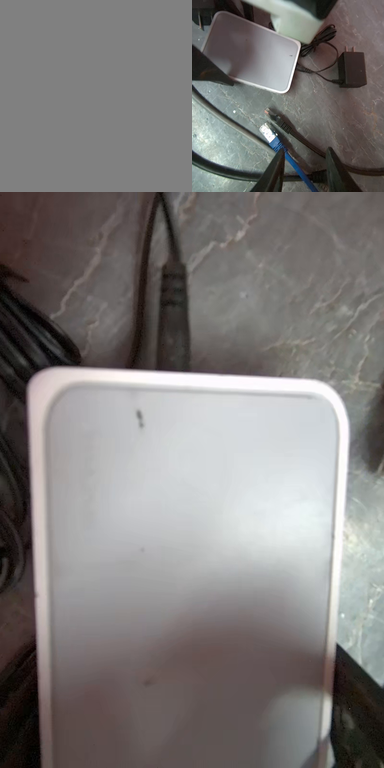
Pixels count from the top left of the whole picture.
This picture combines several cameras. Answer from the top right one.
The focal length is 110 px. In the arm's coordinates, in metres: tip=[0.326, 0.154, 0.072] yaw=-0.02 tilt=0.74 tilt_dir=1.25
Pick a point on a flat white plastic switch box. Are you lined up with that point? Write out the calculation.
Flat white plastic switch box: pixel (245, 46)
Spot straight below the gripper: (291, 142)
Offset right in the image ~ -0.063 m
Offset up in the image ~ 0.109 m
Image right, in the arm's axes = (cos(yaw), sin(yaw)) = (cos(-0.02), sin(-0.02)) = (1.000, -0.020)
Image up, in the arm's axes = (-sin(yaw), cos(yaw)) = (0.020, 1.000)
Move = offset right * image right + offset up * image up = -0.063 * (1.000, -0.020) + 0.109 * (0.020, 1.000) = (-0.061, 0.110) m
New position = tip + move = (0.326, 0.154) + (-0.061, 0.110) = (0.265, 0.264) m
Length of the move = sqrt((-0.061)**2 + 0.110**2) = 0.126 m
Lined up (within 0.02 m)? 0.126 >= 0.02, so no
